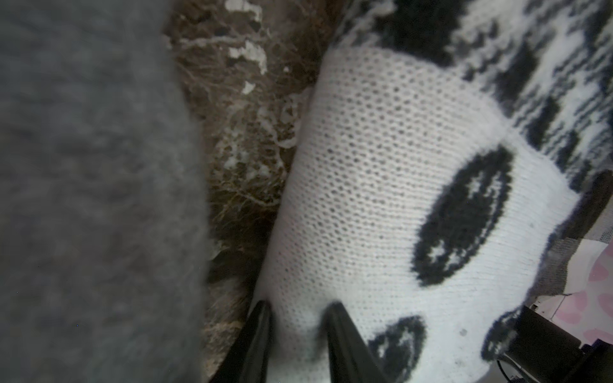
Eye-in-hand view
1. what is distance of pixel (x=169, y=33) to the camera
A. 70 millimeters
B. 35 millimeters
A
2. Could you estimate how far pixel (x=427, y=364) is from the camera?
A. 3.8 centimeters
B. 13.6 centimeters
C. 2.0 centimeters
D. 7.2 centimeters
B
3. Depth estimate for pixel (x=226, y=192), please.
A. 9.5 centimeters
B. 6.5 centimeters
A
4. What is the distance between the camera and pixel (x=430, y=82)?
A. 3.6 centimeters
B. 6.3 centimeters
B
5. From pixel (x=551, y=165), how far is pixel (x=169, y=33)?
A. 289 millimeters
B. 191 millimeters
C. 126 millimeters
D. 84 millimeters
B
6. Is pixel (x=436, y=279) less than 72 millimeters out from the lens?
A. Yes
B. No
B
